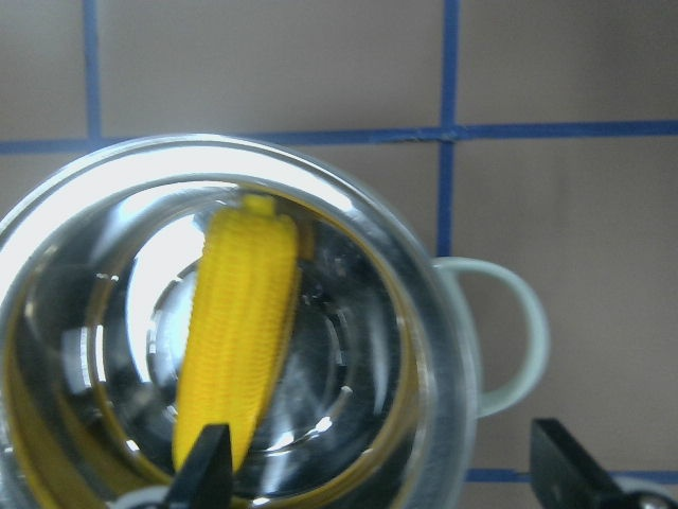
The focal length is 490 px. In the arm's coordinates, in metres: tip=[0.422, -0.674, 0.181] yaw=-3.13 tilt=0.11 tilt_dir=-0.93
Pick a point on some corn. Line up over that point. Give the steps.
Corn: at (244, 299)
Where the gripper would land: (378, 353)
Gap right in the image ≈ -0.068 m
Gap up in the image ≈ 0.036 m
Image right, in the arm's axes = (cos(yaw), sin(yaw)) = (cos(-3.13), sin(-3.13)) = (-1.000, -0.012)
Image up, in the arm's axes = (-sin(yaw), cos(yaw)) = (0.012, -1.000)
Move = gap right × image right + gap up × image up = -0.068 × (-1.000, -0.012) + 0.036 × (0.012, -1.000) = (0.068, -0.035) m
New position = tip + move = (0.422, -0.674) + (0.068, -0.035) = (0.490, -0.709) m
Length of the move = √(0.068² + (-0.035)²) = 0.076 m
Lined up already (within 0.02 m)? 0.076 ≥ 0.02, so no
